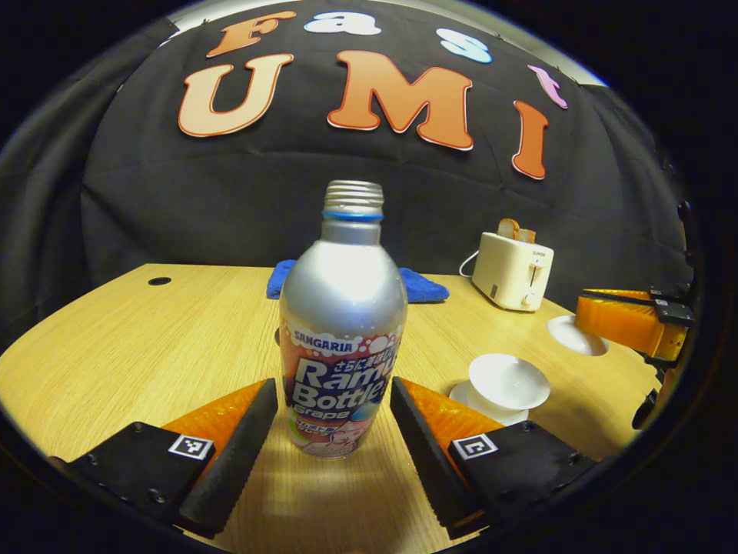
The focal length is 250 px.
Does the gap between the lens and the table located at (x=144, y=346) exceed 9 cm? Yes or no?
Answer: Yes.
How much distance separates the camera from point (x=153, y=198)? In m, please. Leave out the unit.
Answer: 0.388
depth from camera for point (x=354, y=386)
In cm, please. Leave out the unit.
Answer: 10.2
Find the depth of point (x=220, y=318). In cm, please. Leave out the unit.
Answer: 29.9
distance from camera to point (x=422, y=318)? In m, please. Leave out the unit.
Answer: 0.385
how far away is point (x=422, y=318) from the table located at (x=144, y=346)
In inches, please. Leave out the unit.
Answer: 15.8
